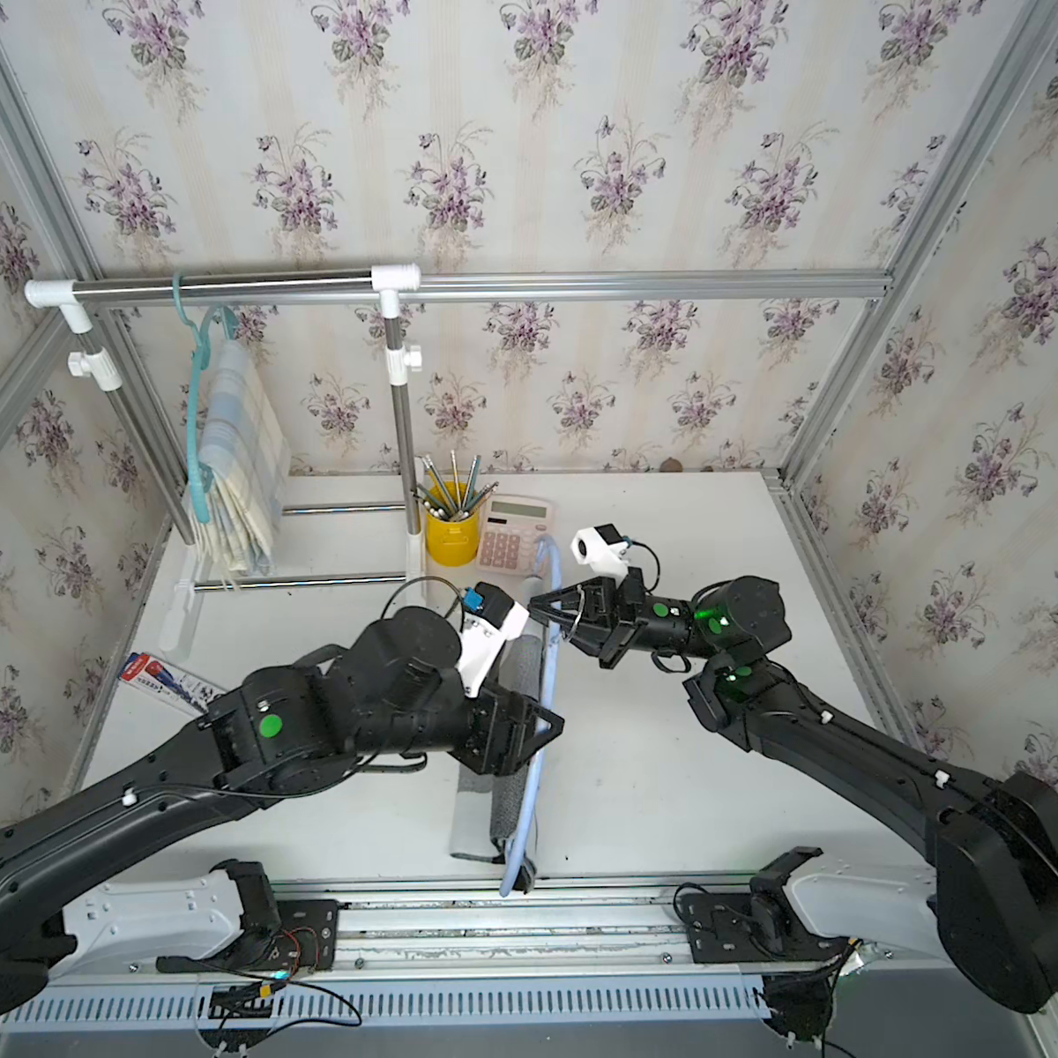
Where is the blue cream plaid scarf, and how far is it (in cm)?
(245, 466), 84.9 cm
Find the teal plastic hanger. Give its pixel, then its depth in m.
(204, 475), 0.775 m
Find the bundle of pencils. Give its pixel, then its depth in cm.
(453, 496), 106.9 cm
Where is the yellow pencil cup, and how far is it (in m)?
(448, 543), 1.035 m
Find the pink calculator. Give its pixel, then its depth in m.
(510, 525), 1.121 m
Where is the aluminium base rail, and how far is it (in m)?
(512, 951), 0.736 m
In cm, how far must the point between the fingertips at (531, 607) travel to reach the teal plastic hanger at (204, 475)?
42.8
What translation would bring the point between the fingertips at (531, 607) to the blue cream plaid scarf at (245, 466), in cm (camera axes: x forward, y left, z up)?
21.0, 35.5, 16.2
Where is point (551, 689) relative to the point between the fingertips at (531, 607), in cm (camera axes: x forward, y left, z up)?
-4.1, -1.5, -7.1
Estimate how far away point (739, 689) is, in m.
0.616
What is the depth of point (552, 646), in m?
0.616
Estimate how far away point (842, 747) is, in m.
0.520
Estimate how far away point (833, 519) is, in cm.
117.3
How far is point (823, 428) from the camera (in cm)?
117.8
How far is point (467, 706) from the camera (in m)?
0.527
